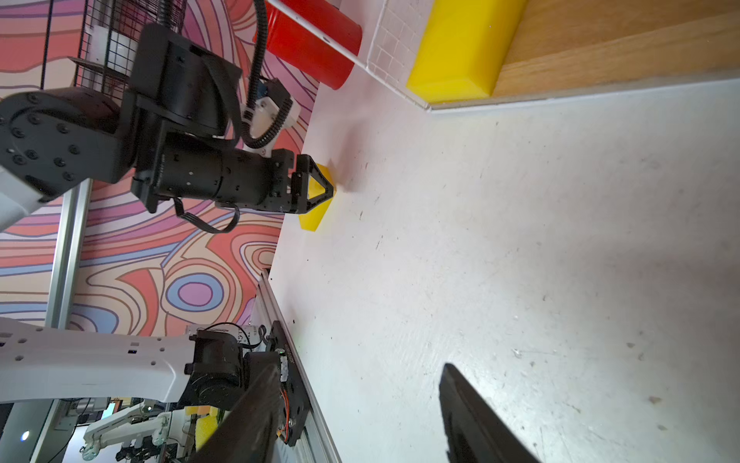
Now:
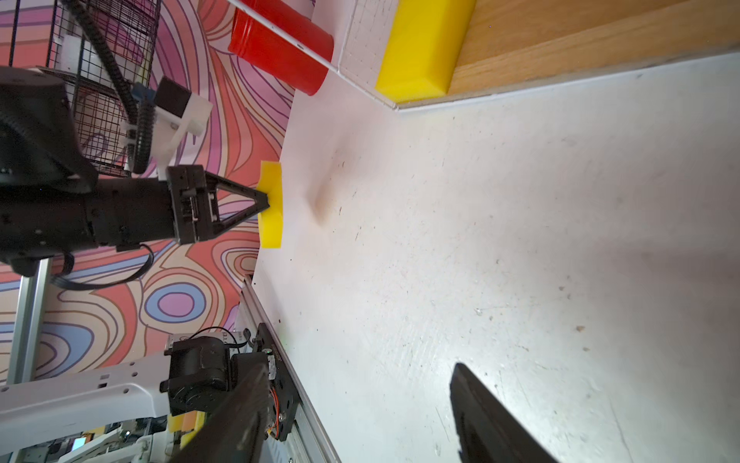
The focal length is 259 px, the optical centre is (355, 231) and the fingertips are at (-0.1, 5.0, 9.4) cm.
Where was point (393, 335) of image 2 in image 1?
[413, 360]
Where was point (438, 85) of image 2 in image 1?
[481, 86]
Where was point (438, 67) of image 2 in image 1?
[482, 65]
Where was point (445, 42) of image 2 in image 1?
[493, 36]
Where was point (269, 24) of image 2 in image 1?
[293, 15]
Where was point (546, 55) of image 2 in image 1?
[626, 53]
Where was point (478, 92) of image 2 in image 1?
[531, 95]
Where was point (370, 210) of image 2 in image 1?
[393, 218]
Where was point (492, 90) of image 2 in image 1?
[549, 94]
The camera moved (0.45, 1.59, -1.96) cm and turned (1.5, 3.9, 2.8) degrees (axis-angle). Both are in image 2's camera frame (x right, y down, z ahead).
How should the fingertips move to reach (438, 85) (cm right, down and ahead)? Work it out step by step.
In image 1: (481, 86)
Lens distortion: small
With the camera's turn undone = (481, 86) rotated by (-1.5, -3.9, -2.8) degrees = (452, 93)
Disparity in x = 452 - 438 = 14 px
Pixels from centre = 452 - 355 = 97 px
Depth = (focal length * move right - pixels from centre * move ahead) / disparity = (259 * 0.45 - 97 * (-1.96)) / 14 = (116.55 - (-190.12)) / 14 = 306.67 / 14 = 21.9 cm
Right of the camera ≈ 7.0 cm
Down from the camera ≈ -11.5 cm
From the fingertips = (right, down, depth) - fingertips = (7.0, -11.5, 21.9) - (-0.1, 5.0, 9.4) = (7.1, -16.5, 12.5) cm
If I closed now, would that point be between the fingertips? no
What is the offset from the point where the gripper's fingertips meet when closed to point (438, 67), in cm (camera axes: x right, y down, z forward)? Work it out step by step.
In image 1: (482, 65)
Lens distortion: small, but non-square pixels can throw off triangulation
Depth by eye ≈ 20.9 cm
Right of the camera ≈ 6.7 cm
Down from the camera ≈ -12.4 cm
From the fingertips = (right, down, depth) - fingertips = (6.7, -12.4, 20.9) - (-0.1, 5.0, 9.4) = (6.8, -17.4, 11.5) cm
If I closed now, would that point be between the fingertips? no
